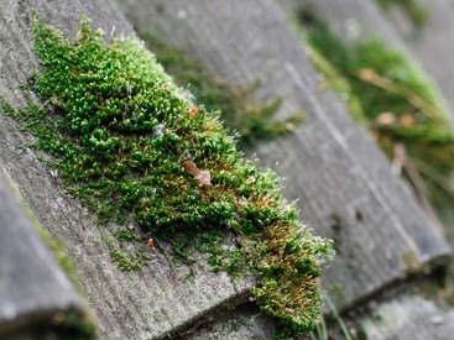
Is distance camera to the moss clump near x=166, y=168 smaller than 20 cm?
Nope
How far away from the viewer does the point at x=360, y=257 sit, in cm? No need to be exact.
Approx. 40 cm
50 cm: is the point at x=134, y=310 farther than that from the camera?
Nope
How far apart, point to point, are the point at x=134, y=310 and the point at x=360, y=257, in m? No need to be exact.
Approx. 0.11 m
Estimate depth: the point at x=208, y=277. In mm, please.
Approx. 335 mm
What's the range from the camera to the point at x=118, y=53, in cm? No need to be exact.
Approx. 35 cm
